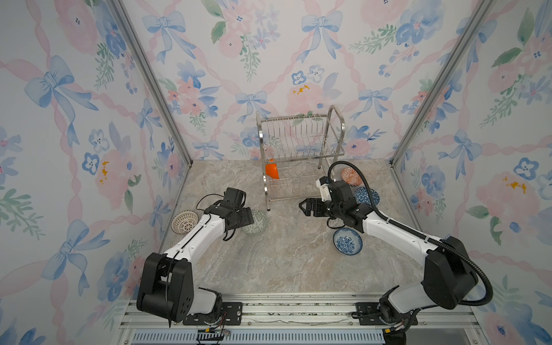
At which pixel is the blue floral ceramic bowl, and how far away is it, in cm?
(347, 241), 91.5 cm
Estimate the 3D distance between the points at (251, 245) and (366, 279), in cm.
47.9
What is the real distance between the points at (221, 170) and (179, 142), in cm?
25.3
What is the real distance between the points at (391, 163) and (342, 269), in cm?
72.4
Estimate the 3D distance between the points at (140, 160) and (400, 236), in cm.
92.1
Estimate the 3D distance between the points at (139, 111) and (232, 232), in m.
0.616
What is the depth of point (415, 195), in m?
1.082
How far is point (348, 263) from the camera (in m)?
0.873
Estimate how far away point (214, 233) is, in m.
0.565
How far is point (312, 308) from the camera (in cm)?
77.4
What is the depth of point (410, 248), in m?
0.493
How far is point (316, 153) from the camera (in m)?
1.224
